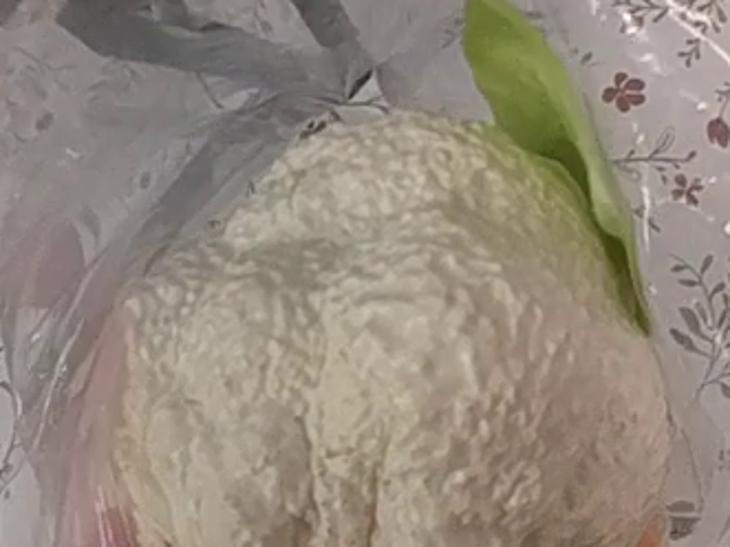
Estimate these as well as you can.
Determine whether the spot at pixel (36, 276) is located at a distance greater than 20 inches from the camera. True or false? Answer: False
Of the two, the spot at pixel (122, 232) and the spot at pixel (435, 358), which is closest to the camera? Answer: The spot at pixel (435, 358)
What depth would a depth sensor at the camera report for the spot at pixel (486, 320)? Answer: About 3.3 inches
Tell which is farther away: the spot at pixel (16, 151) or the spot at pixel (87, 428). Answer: The spot at pixel (16, 151)
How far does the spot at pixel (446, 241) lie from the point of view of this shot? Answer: About 3.6 inches
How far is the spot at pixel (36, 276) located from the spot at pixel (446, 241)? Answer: About 11.1 inches
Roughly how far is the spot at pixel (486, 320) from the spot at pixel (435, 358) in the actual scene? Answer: About 0.3 inches
